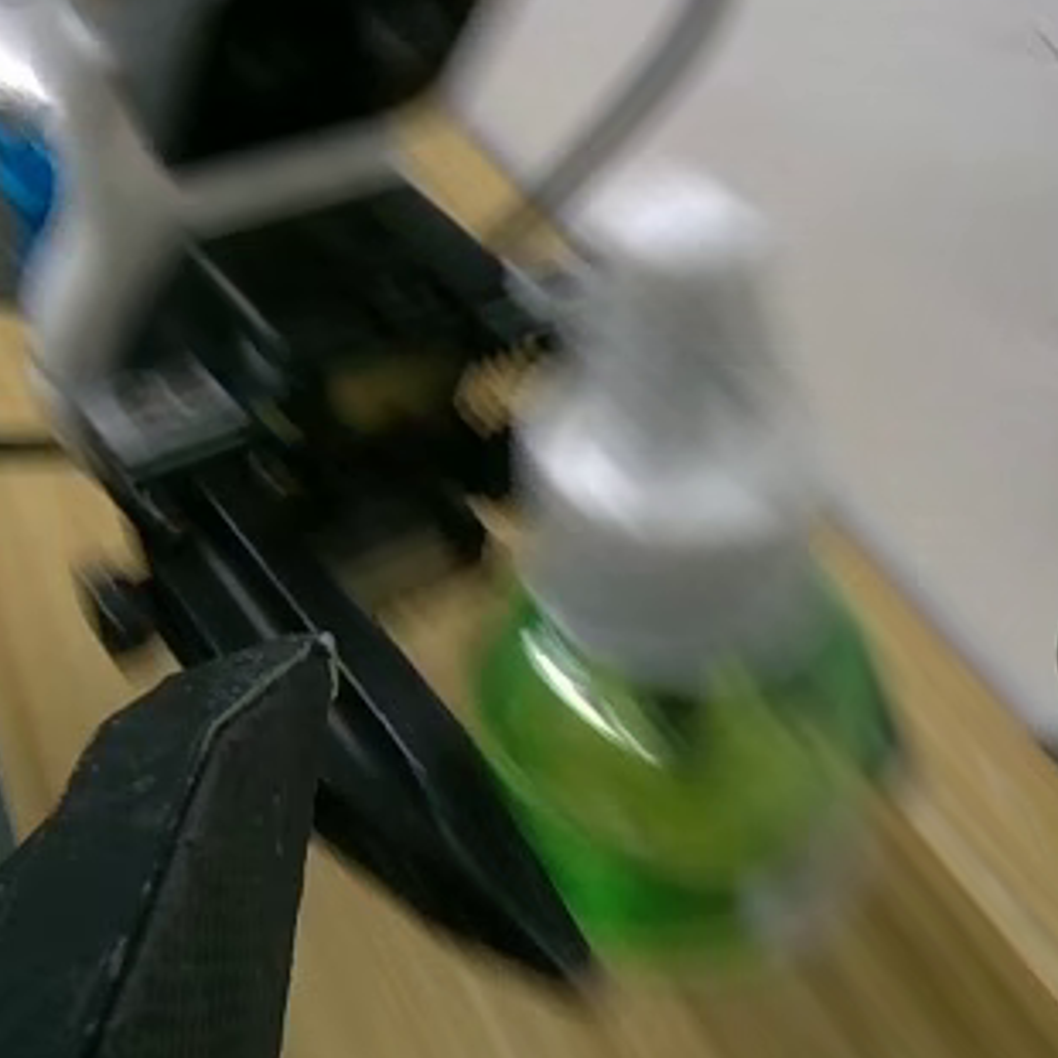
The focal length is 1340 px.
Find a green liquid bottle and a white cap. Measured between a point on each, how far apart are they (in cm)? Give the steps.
Green liquid bottle: pixel (684, 728), depth ≈ 13.7 cm
White cap: pixel (670, 482), depth ≈ 12.2 cm
Offset in the image plane ≈ 2.5 cm
Depth offset = 13.7 − 12.2 = 1.5 cm
Distance = √(offset in the image plane² + depth offset²) = √(2.5² + 1.5²) = 2.9 cm
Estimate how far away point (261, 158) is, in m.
0.179
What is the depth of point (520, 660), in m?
0.141
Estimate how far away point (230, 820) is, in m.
0.080
